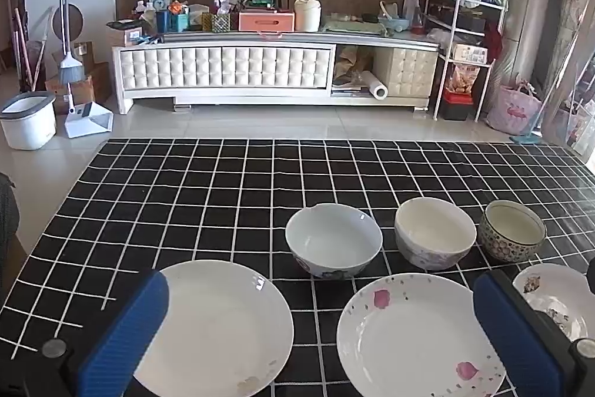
Input: I'd like to know which is nearer the camera: the wide white bowl at (331,238) or the pink-flowered plate at (416,352).
Output: Between the pink-flowered plate at (416,352) and the wide white bowl at (331,238), the nearer to the camera turns out to be the pink-flowered plate.
Input: Hey, how wide's the wide white bowl at (331,238)?
Output: The wide white bowl at (331,238) has a width of 11.4 cm.
